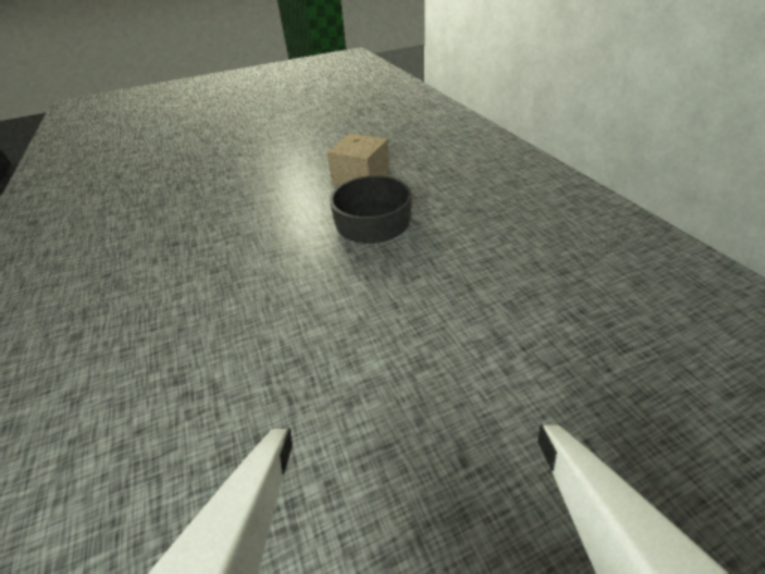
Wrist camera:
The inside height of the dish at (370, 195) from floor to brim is 3.4 cm.
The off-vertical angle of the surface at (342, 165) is 0°.
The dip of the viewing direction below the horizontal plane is 43°.
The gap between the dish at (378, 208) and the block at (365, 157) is 2.4 cm.
